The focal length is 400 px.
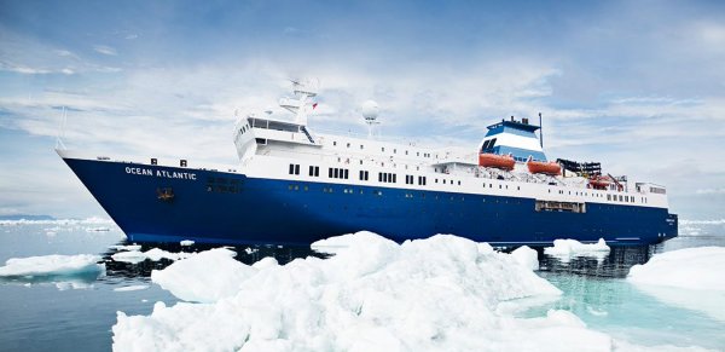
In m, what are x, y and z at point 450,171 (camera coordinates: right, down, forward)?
(7.70, -0.42, 35.50)

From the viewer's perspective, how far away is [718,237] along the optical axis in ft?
245

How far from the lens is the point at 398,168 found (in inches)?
1211

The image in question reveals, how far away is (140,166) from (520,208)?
100 ft

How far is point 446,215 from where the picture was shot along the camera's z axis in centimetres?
3234

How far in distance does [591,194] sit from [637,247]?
8320 millimetres

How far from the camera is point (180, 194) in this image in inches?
992

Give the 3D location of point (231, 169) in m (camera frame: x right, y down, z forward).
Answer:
(-8.45, -0.39, 26.05)

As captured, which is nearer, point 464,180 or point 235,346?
point 235,346

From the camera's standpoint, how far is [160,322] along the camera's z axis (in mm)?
7785

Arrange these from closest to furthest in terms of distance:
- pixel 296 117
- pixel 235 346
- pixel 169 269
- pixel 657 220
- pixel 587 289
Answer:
pixel 235 346 < pixel 169 269 < pixel 587 289 < pixel 296 117 < pixel 657 220

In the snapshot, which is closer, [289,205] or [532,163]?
[289,205]

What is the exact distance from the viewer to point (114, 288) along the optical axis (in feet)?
47.9

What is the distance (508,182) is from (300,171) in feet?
63.5

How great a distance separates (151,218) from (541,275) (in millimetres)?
23174

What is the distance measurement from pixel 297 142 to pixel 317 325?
21.8 metres

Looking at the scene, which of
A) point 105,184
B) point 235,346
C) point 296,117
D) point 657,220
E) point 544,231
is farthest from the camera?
point 657,220

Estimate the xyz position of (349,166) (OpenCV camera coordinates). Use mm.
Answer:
(-908, -692, 28922)

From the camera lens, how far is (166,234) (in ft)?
85.4

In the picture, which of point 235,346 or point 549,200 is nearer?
point 235,346

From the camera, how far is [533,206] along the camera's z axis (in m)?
37.6

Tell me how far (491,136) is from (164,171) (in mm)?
32326

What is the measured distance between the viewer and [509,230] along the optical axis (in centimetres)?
3594
